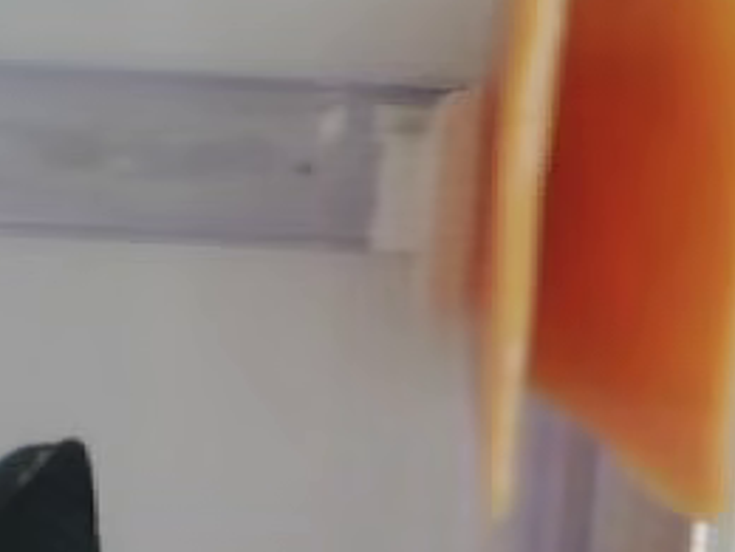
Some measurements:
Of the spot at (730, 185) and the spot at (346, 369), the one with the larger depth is the spot at (346, 369).
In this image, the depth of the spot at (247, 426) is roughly 29.7 centimetres.
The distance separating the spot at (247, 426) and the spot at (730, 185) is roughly 13.3 centimetres.
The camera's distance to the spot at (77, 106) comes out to 28.6 centimetres.
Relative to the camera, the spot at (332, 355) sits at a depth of 29.4 centimetres.
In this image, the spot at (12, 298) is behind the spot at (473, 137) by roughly 5.1 centimetres.
